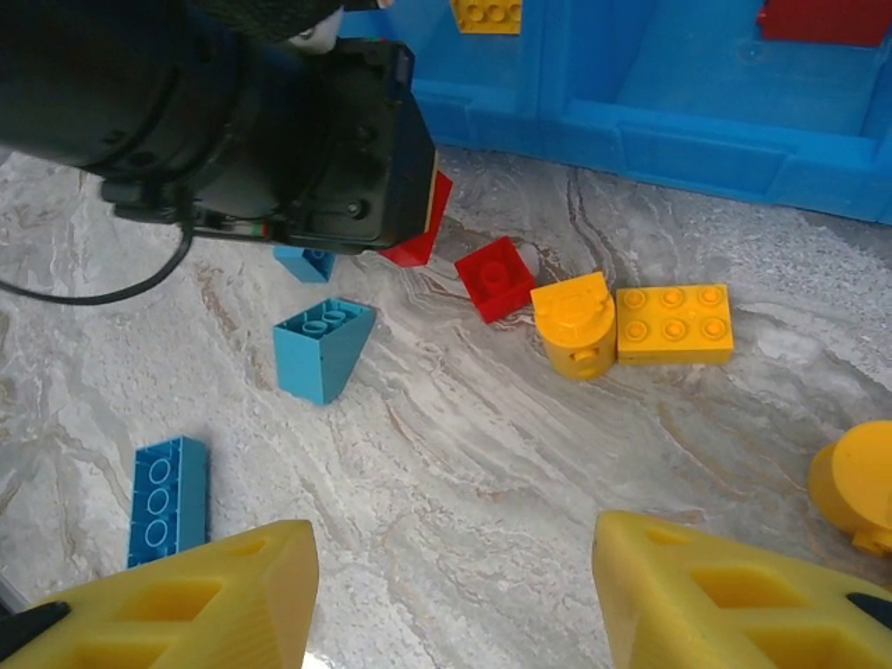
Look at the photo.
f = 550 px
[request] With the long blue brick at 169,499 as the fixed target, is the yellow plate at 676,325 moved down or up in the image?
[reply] down
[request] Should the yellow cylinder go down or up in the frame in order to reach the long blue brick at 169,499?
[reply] down
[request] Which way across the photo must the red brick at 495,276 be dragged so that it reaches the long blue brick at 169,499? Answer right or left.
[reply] left
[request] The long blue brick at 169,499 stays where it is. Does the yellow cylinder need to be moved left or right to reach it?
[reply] left
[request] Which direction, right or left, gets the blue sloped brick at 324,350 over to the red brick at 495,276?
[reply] right
